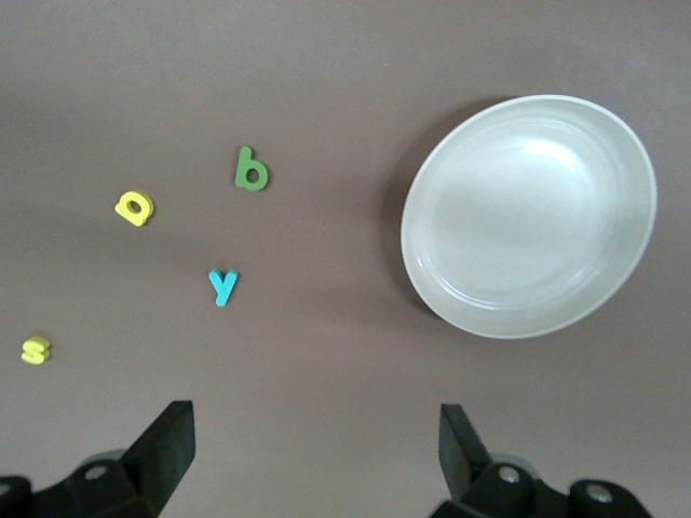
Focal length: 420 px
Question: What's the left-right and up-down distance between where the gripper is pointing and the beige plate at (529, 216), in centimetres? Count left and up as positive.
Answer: [-16.2, 7.5]

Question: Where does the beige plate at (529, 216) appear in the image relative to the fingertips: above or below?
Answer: above

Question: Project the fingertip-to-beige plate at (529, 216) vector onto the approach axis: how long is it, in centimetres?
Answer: 18.8

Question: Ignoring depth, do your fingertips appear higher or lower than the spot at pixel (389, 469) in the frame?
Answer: higher

